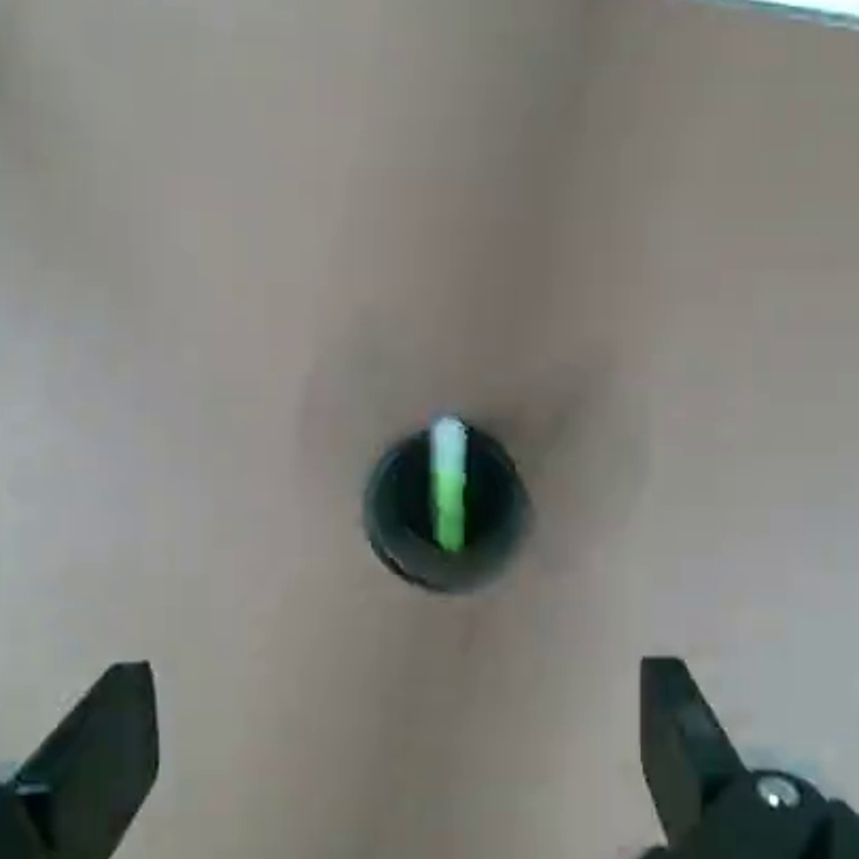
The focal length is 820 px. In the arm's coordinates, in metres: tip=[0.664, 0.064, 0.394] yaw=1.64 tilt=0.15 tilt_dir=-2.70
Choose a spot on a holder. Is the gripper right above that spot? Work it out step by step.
Holder: at (493, 507)
Going straight down, the gripper lands at: (471, 480)
Offset right in the image ≈ 0.014 m
Offset up in the image ≈ -0.016 m
Image right, in the arm's axes = (cos(yaw), sin(yaw)) = (cos(1.64), sin(1.64)) = (-0.069, 0.998)
Image up, in the arm's axes = (-sin(yaw), cos(yaw)) = (-0.998, -0.069)
Move = offset right · image right + offset up · image up = 0.014 · (-0.069, 0.998) + (-0.016) · (-0.998, -0.069) = (0.015, 0.015) m
New position = tip + move = (0.664, 0.064) + (0.015, 0.015) = (0.679, 0.079) m
Length of the move = √(0.015² + 0.015²) = 0.021 m
Lined up (within 0.02 m)? 0.021 ≥ 0.02, so no
